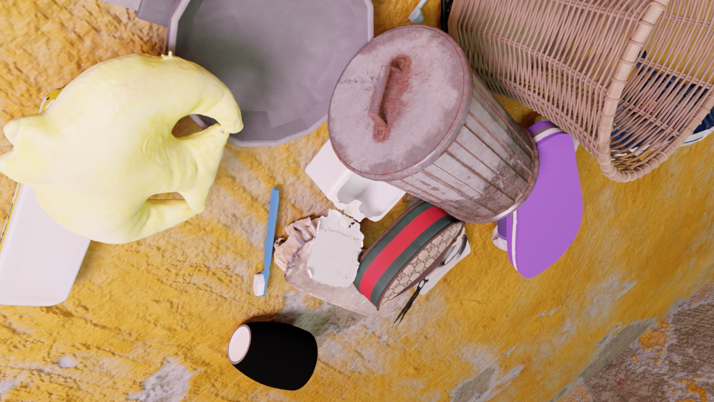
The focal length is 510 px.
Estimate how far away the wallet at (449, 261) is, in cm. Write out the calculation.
Edges: (468, 241), (420, 294)
Physical span across the view: about 11.2 cm
Span in pixels = sqrt((468 - 420)^2 + (294 - 241)^2) = 72 px
Distance = focal length * physical span / span in pixels = 510 * 11.2 / 72 = 79.3 cm
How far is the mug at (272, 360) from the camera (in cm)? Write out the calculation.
Edges: (227, 354), (317, 354)
Physical span across the view: about 12.3 cm
Span in pixels = 317 - 227 = 90 px
Distance = focal length * physical span / span in pixels = 510 * 12.3 / 90 = 69.7 cm
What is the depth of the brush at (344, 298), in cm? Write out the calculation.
Edges: (285, 227), (392, 313)
Physical span across the view: about 18.4 cm
Span in pixels = sqrt((392 - 285)^2 + (313 - 227)^2) = 137 px
Distance = focal length * physical span / span in pixels = 510 * 18.4 / 137 = 68.5 cm
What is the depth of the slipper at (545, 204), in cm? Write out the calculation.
Edges: (569, 135), (522, 275)
Physical span across the view: about 19.2 cm
Span in pixels = sqrt((569 - 522)^2 + (275 - 135)^2) = 148 px
Distance = focal length * physical span / span in pixels = 510 * 19.2 / 148 = 66.2 cm
